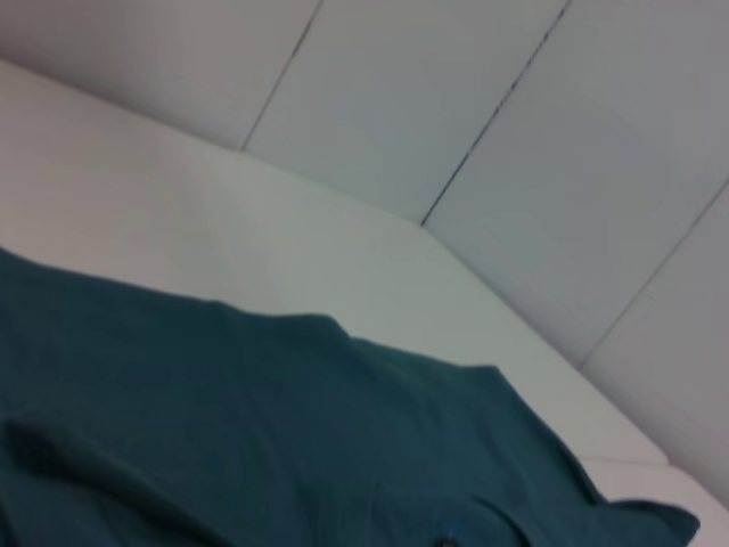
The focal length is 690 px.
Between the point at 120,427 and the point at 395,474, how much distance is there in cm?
19.2

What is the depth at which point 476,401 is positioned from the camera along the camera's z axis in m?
0.654

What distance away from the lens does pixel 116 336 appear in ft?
1.418

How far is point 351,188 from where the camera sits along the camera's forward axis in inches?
44.03

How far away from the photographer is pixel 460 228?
120.1cm

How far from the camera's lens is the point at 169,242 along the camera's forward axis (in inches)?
23.65

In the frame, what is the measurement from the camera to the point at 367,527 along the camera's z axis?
1.335 ft

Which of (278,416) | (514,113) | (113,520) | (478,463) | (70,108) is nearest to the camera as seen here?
(113,520)

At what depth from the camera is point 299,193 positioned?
0.970 m

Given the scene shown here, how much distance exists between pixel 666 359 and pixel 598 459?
26.8 cm

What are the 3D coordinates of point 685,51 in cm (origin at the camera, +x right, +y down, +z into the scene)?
(45.7, -31.5, 97.6)

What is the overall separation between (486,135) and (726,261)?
0.448 meters

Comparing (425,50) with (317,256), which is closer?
(317,256)

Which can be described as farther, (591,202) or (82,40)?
(591,202)

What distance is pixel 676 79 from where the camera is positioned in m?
0.979

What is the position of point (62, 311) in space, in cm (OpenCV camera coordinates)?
(-17.8, 2.0, 42.3)

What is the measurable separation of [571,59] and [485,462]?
2.530ft

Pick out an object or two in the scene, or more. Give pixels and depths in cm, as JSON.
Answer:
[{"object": "shirt", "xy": [229, 433], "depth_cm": 41.2}]
